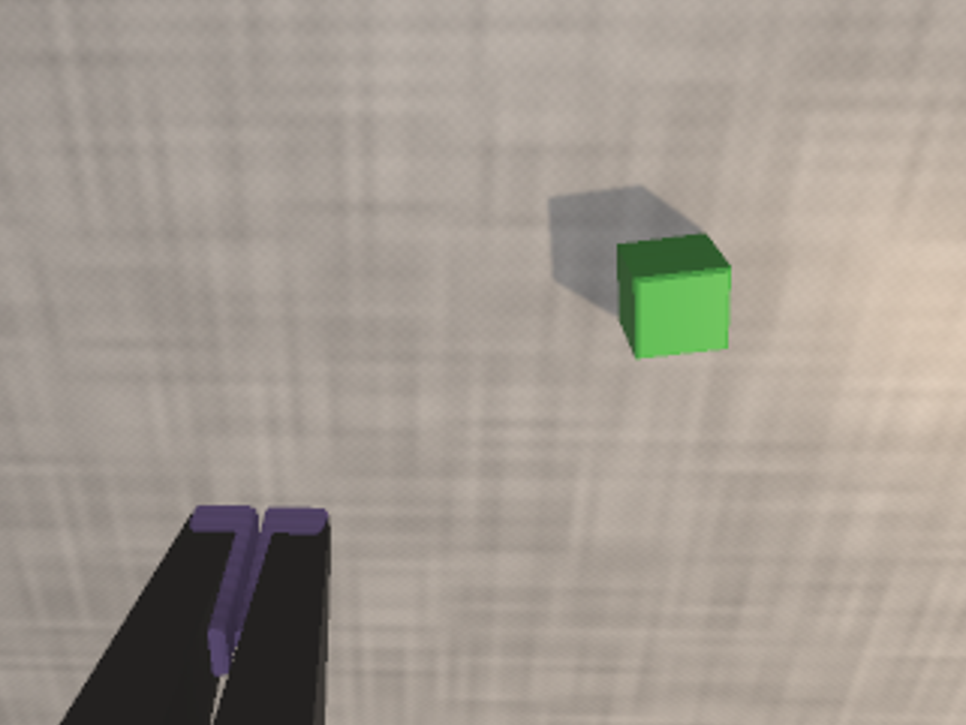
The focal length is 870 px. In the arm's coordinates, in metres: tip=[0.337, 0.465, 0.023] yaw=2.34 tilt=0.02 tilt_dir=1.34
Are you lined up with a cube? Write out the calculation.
Cube: pixel (672, 296)
Where the gripper would land: (320, 271)
Gap right in the picture ≈ 0.068 m
Gap up in the picture ≈ 0.004 m
Picture right, in the arm's axes = (cos(yaw), sin(yaw)) = (cos(2.34), sin(2.34)) = (-0.696, 0.718)
Picture up, in the arm's axes = (-sin(yaw), cos(yaw)) = (-0.718, -0.696)
Move = gap right · picture right + gap up · picture up = 0.068 · (-0.696, 0.718) + 0.004 · (-0.718, -0.696) = (-0.050, 0.046) m
Goal = tip + move = (0.337, 0.465) + (-0.050, 0.046) = (0.287, 0.511) m
Distance to move = √((-0.050)² + 0.046²) = 0.068 m
Lined up (within 0.02 m)? 0.068 ≥ 0.02, so no
